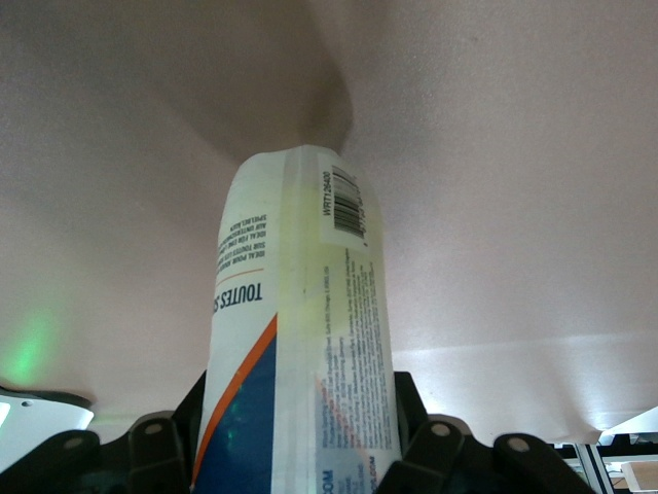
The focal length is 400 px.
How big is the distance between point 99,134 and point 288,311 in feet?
0.49

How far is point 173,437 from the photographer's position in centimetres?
10.8

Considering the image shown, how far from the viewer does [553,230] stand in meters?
0.27

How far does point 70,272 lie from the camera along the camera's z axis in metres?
0.30

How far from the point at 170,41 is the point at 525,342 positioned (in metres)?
0.44

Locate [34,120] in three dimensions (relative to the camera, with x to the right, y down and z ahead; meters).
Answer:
(-0.142, -0.062, 0.188)

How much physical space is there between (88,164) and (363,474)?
0.20 metres

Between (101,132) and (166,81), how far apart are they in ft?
0.16

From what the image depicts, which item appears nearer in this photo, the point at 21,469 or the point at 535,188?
the point at 21,469

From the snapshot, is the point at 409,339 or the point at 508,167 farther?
the point at 409,339

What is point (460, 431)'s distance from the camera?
0.11 meters

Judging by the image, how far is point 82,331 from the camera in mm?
385

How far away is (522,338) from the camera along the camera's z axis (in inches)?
16.93

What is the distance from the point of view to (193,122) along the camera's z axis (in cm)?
19.2

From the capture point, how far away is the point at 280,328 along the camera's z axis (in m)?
0.12

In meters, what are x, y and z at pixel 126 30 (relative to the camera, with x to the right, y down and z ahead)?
(-0.081, -0.087, 0.155)

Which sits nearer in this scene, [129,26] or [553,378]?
[129,26]

